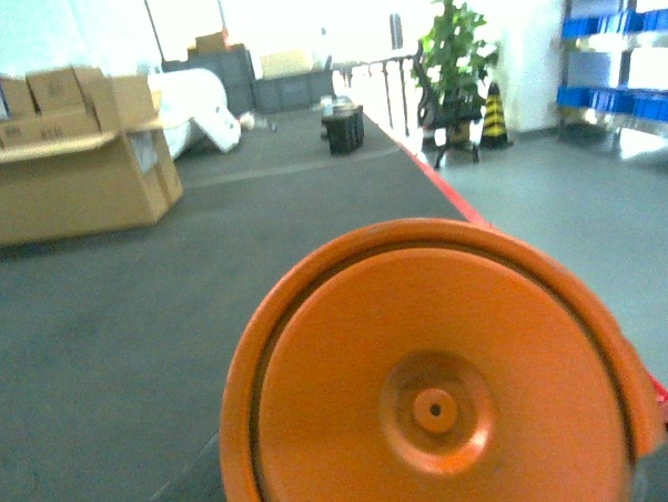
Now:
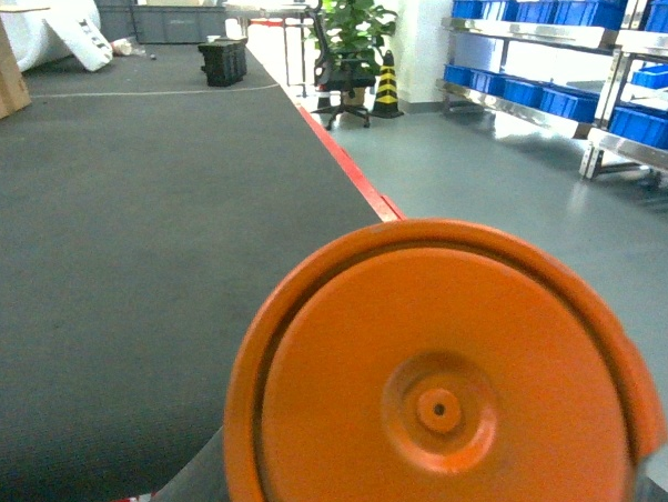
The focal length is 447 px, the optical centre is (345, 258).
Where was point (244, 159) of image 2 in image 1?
hidden
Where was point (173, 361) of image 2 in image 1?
out of view
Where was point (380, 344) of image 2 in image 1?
moved
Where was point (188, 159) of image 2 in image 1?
hidden
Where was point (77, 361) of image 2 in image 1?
out of view
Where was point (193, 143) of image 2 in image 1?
[334, 229]
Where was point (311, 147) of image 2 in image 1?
hidden
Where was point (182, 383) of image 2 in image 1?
out of view
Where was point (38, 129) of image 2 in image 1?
[193, 223]
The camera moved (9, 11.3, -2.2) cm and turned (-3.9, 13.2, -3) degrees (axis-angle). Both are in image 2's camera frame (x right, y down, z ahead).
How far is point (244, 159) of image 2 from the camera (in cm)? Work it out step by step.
In image 1: hidden, so can't triangulate
Estimated depth ≈ 90.2 cm
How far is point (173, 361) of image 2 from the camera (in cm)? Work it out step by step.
In image 1: out of view, so can't triangulate
Estimated depth ≈ 40.5 cm
